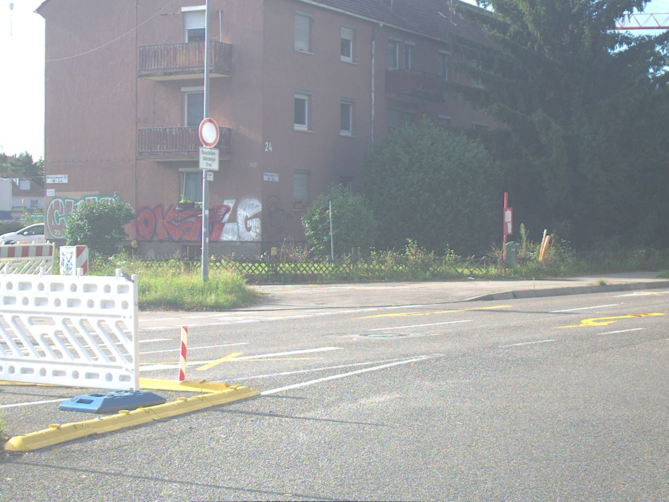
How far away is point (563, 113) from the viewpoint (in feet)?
177

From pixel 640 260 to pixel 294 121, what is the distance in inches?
495

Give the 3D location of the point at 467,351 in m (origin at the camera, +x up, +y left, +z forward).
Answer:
(-1.25, -1.67, 17.96)

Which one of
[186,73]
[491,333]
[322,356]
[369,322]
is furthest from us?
[186,73]

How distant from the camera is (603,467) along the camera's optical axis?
9.31 m

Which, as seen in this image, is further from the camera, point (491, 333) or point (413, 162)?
point (413, 162)

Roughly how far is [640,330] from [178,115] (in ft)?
99.8

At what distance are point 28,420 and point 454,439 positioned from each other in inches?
129

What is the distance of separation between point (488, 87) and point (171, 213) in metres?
20.1

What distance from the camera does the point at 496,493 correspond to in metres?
8.24

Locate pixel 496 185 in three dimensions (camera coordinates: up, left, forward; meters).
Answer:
(2.27, -5.67, 50.27)

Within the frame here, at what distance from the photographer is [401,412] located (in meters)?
12.0

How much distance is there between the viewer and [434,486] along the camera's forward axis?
8536mm

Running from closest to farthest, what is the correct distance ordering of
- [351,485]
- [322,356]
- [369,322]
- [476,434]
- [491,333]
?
[351,485]
[476,434]
[322,356]
[491,333]
[369,322]

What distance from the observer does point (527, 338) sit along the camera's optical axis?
20.3 m

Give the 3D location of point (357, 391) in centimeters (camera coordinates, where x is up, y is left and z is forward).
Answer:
(-131, -22, 1341)

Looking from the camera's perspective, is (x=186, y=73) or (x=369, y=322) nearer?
(x=369, y=322)

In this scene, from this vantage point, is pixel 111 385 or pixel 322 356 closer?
pixel 111 385

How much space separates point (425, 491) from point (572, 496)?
849mm

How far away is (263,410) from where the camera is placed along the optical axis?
1197 cm

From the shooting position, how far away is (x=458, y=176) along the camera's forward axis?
49504 millimetres

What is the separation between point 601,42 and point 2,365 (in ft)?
136

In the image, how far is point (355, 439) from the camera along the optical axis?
10.4 m
